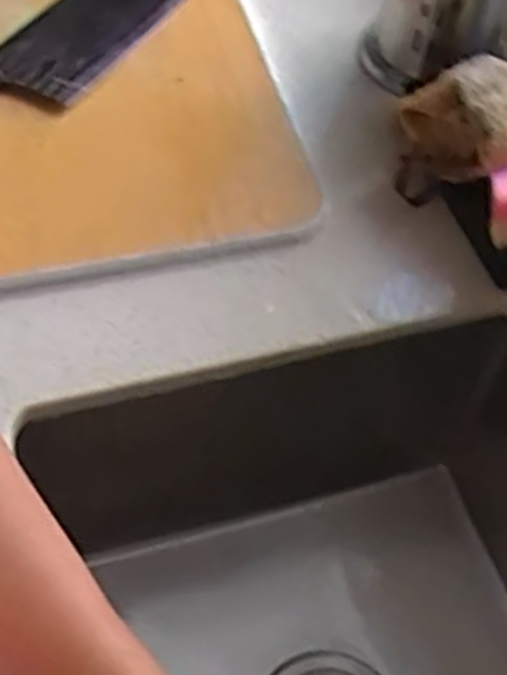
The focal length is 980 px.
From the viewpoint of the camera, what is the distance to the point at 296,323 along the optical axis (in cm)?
66.1

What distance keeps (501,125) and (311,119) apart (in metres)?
0.174

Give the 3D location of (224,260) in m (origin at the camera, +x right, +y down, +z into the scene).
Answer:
(-0.020, -0.054, 0.679)

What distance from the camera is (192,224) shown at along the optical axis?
68.8 centimetres

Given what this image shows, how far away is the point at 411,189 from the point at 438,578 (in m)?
0.327

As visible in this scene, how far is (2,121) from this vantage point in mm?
720

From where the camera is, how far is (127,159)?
720 mm

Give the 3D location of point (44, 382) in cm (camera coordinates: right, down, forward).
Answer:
(-13.2, 2.8, 62.2)

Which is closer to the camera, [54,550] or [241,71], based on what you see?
[54,550]

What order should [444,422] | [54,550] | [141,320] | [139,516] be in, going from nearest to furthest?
1. [54,550]
2. [141,320]
3. [139,516]
4. [444,422]

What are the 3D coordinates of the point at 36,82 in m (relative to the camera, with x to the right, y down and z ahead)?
(-0.164, -0.193, 0.732)

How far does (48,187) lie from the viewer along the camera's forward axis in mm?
695

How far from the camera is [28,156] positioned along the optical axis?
2.324ft

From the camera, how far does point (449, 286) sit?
0.697m

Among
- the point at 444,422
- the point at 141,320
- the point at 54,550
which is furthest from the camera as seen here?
the point at 444,422

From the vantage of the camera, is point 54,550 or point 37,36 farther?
point 37,36

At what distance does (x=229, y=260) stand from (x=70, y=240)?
4.36 inches

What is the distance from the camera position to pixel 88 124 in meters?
0.739

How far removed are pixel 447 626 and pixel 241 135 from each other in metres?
0.427

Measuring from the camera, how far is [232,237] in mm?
685

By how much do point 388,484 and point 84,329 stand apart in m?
0.331

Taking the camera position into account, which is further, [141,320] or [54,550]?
[141,320]

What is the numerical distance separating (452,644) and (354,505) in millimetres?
136
